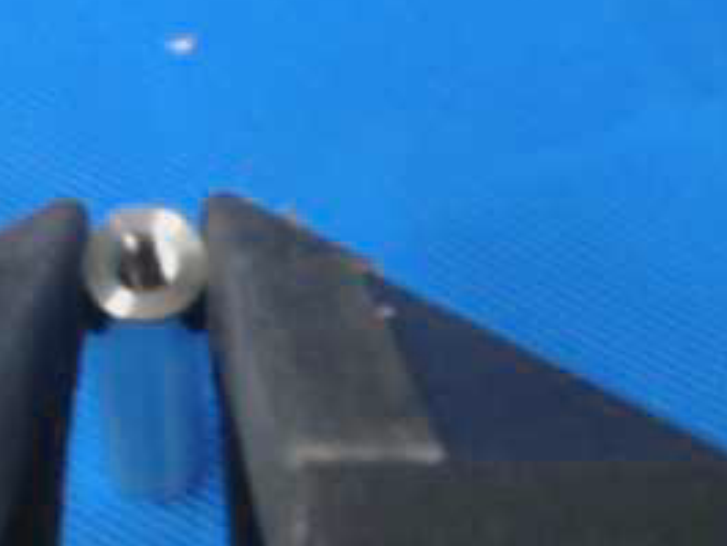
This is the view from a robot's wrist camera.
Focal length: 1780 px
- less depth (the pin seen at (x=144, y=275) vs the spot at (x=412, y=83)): pin seen at (x=144, y=275)
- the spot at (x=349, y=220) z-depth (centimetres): 21.5
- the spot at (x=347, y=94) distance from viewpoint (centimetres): 22.3
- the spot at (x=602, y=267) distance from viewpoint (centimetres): 21.7
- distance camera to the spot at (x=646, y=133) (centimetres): 22.7
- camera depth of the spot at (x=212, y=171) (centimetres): 21.6
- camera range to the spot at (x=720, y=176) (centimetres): 22.5
